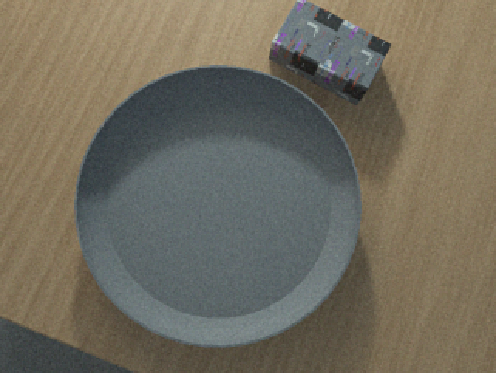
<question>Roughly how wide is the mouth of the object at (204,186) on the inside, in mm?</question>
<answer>223</answer>
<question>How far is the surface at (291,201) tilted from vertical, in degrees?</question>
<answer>90</answer>
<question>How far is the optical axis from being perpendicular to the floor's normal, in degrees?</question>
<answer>77</answer>
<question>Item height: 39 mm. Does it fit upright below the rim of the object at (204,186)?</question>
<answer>No.</answer>
